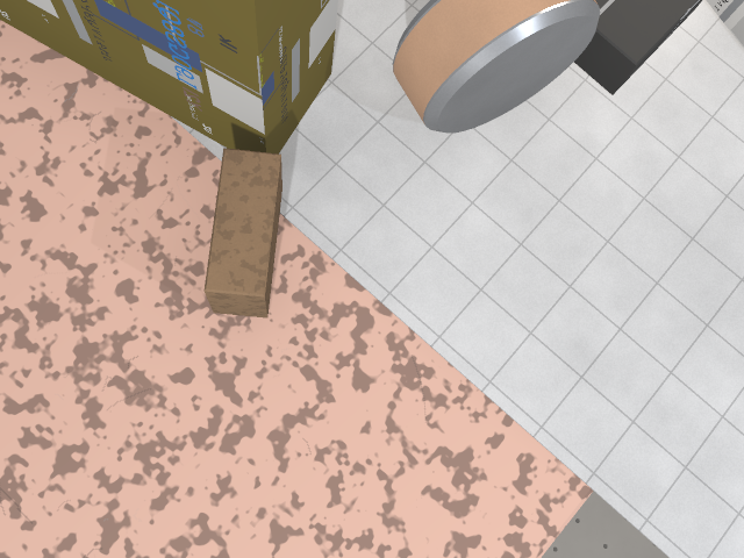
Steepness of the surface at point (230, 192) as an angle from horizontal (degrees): 0 degrees
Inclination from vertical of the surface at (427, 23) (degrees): 39 degrees
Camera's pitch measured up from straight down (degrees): 16 degrees
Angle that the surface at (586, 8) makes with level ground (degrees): 56 degrees
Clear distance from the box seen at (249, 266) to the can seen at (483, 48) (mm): 61 millimetres
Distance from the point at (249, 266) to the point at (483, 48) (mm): 121 millimetres
